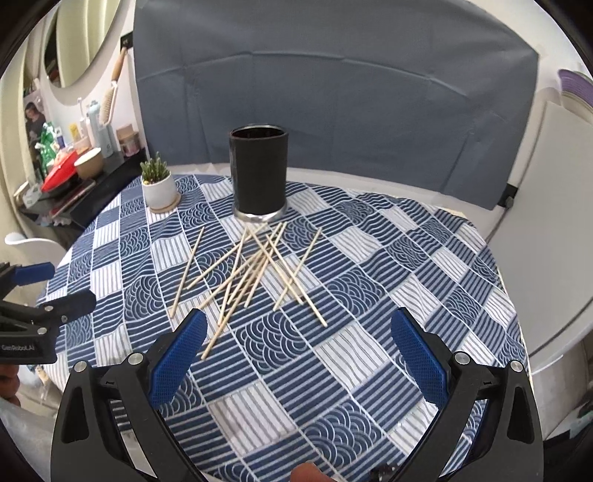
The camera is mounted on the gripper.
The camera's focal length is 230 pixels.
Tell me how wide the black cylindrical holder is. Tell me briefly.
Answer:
10.0 centimetres or so.
